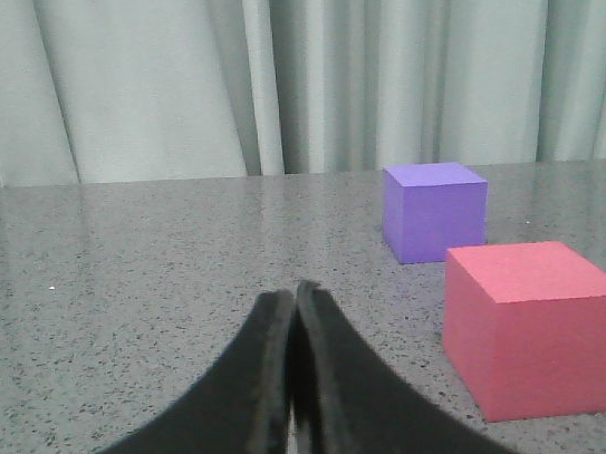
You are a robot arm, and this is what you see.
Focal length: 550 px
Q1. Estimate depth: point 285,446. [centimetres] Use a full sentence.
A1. Along the camera's viewing axis, point 285,446 is 8.8 cm out.

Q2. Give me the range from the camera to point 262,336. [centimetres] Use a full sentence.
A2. In this image, the depth of point 262,336 is roughly 9.6 cm.

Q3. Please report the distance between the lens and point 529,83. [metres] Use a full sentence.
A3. Point 529,83 lies at roughly 0.636 m from the camera.

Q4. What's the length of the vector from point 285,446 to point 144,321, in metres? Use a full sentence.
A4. Measured in 3D, the distance from point 285,446 to point 144,321 is 0.269 m.

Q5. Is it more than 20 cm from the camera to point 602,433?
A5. Yes.

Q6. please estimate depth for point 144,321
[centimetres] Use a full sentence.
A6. In camera coordinates, point 144,321 has a depth of 33.9 cm.

